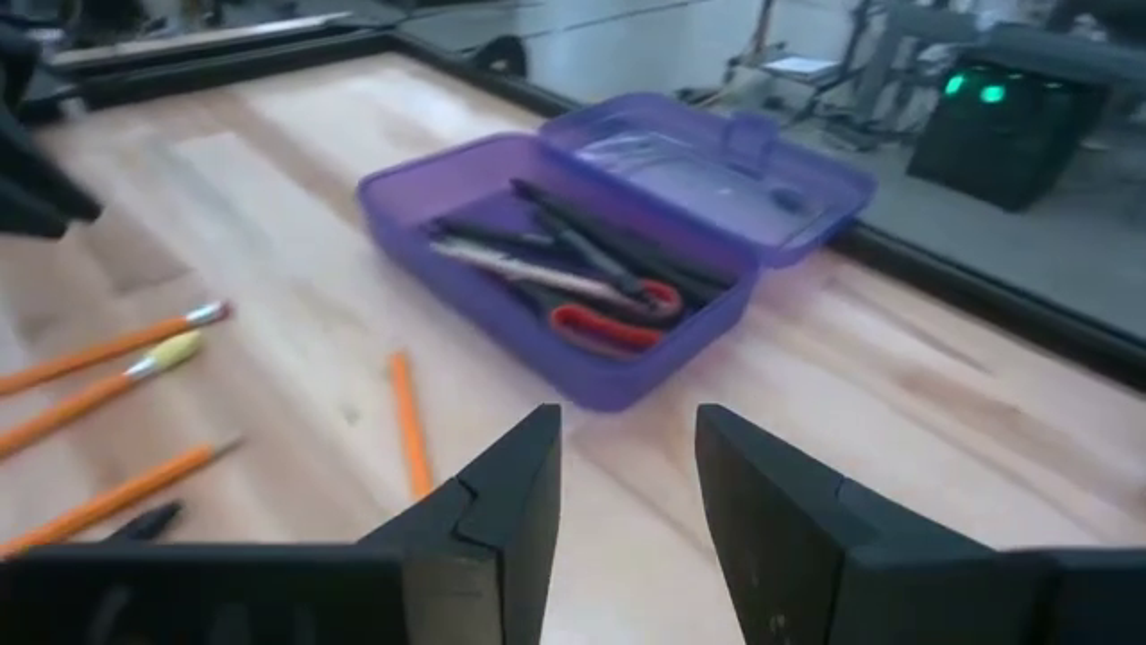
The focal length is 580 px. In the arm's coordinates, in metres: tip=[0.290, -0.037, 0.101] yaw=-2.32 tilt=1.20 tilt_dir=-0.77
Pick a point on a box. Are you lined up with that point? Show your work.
Box: at (674, 171)
Where the gripper would land, going straight down: below the picture
Offset right in the picture ≈ 0.074 m
Offset up in the picture ≈ 0.351 m
Picture right, in the arm's axes = (cos(yaw), sin(yaw)) = (cos(-2.32), sin(-2.32)) = (-0.681, -0.732)
Picture up, in the arm's axes = (-sin(yaw), cos(yaw)) = (0.732, -0.681)
Move = offset right × picture right + offset up × picture up = 0.074 × (-0.681, -0.732) + 0.351 × (0.732, -0.681) = (0.207, -0.293) m
Goal = tip + move = (0.290, -0.037) + (0.207, -0.293) = (0.497, -0.330) m
Distance to move = √(0.207² + (-0.293)²) = 0.359 m
Lined up (within 0.02 m)? 0.359 ≥ 0.02, so no
